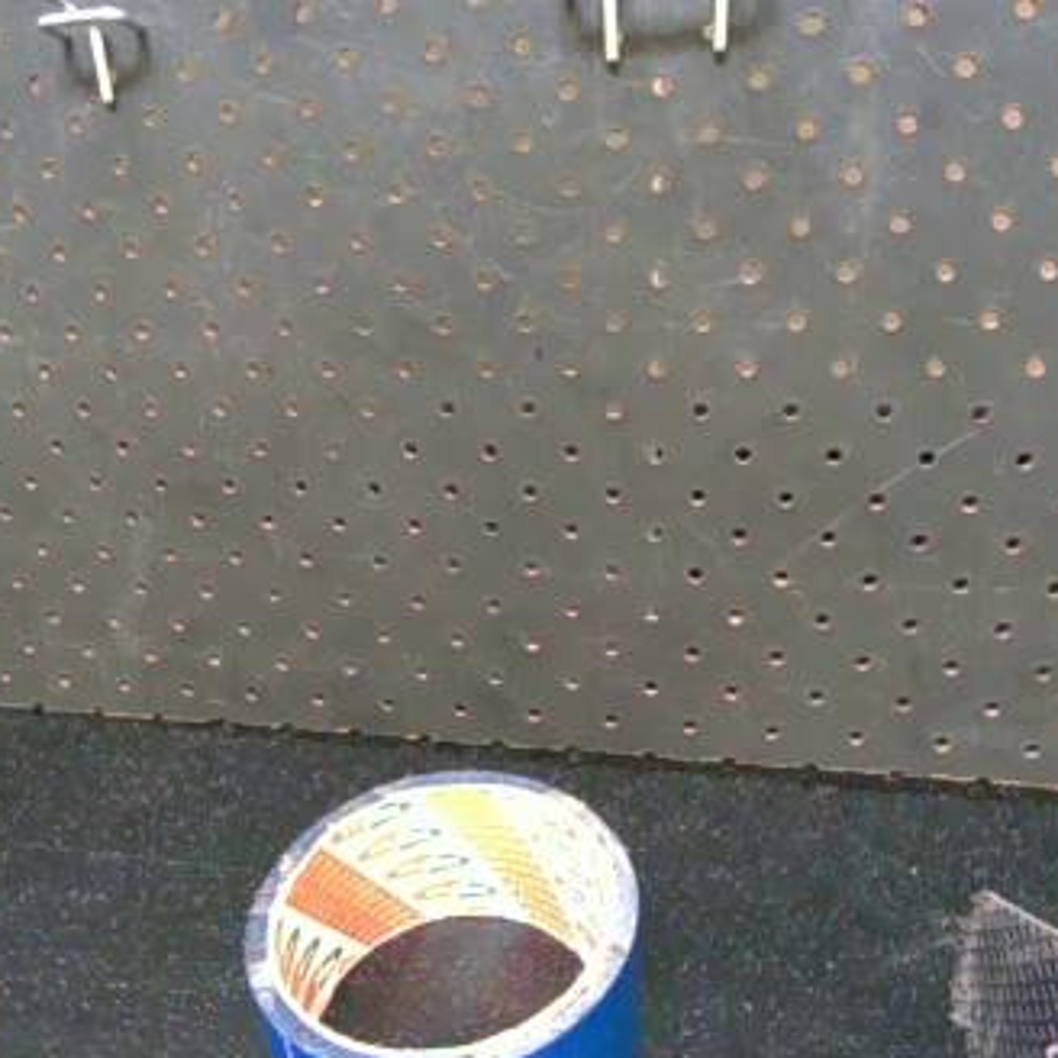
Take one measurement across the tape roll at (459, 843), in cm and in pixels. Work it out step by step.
Real size ≈ 8.3 cm
Opposite edges: (246, 966), (637, 966)
Apparent size = 637 - 246 = 391 px
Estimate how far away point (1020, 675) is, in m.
0.310
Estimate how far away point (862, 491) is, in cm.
30.3
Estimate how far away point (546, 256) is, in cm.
30.1
